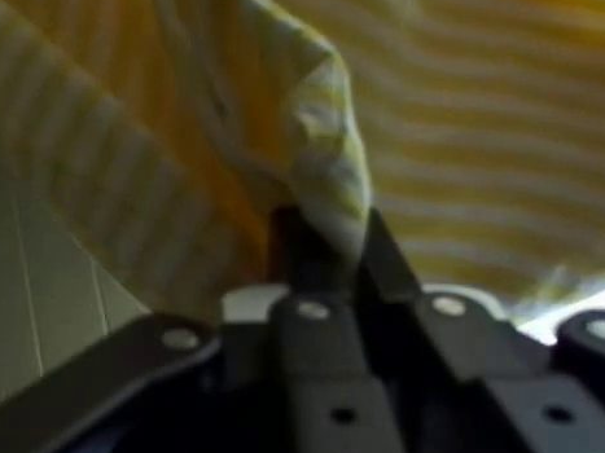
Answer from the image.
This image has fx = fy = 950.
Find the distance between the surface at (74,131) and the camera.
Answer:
16.6 cm
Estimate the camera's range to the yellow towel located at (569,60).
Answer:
18.0 cm
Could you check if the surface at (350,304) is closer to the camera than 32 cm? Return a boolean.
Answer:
true
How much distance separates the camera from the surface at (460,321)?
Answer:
13.1 cm
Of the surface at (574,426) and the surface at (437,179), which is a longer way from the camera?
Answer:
the surface at (437,179)
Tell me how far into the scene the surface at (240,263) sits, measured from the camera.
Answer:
16.9 cm
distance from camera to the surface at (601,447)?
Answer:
9.9 cm
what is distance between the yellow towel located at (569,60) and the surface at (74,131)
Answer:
9.1 cm
